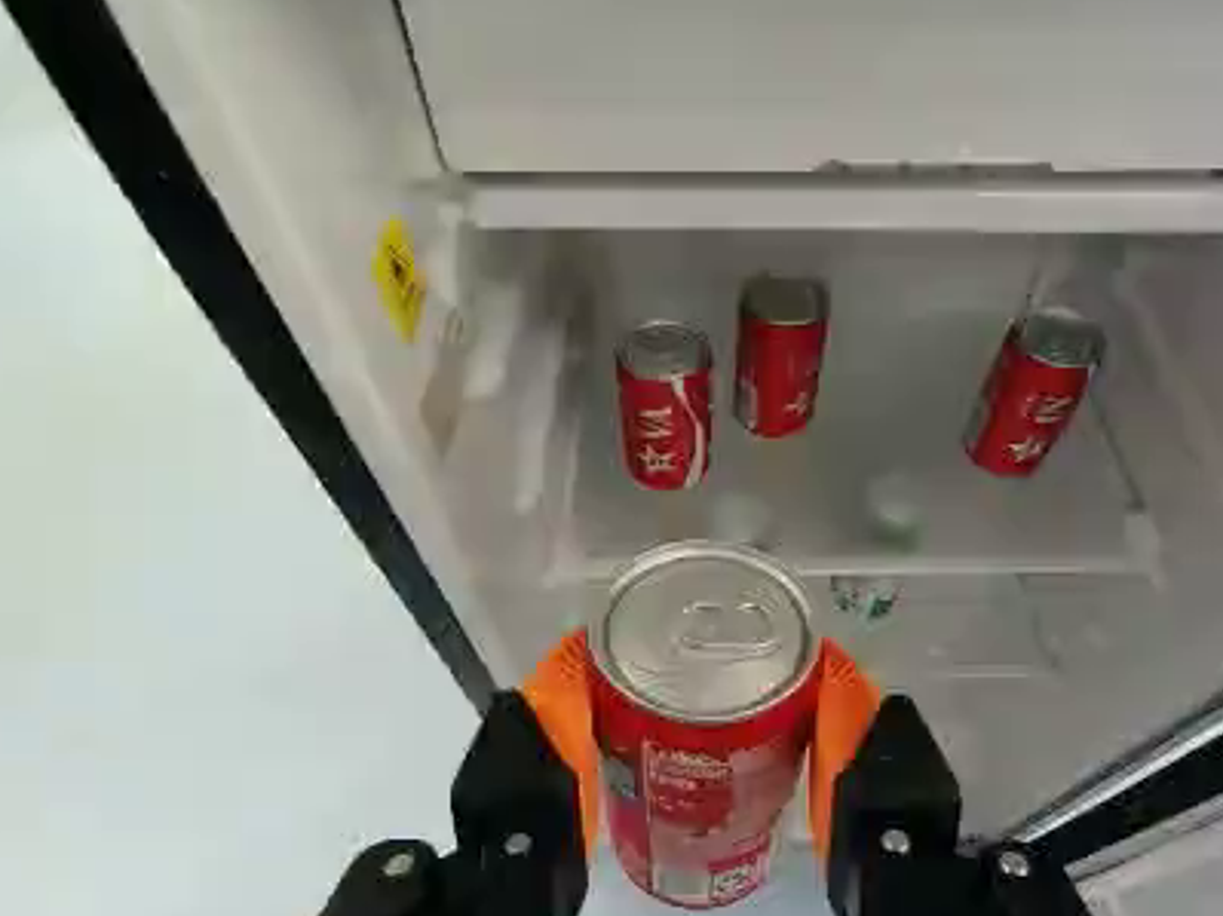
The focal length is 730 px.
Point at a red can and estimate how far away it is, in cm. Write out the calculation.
Position in the image: (1046, 359)
Edge pixels: (990, 473), (1070, 314)
Size in pixels = √((1070 - 990)² + (473 - 314)²) = 178 px
Actual size ≈ 10.7 cm
Depth = focal length · actual size / size in pixels = 730 · 10.7 / 178 = 43.9 cm
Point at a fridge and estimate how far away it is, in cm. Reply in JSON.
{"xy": [461, 78], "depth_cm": 21.4}
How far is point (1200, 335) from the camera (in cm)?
42.6
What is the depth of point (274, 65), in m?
0.166
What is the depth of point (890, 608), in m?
0.600
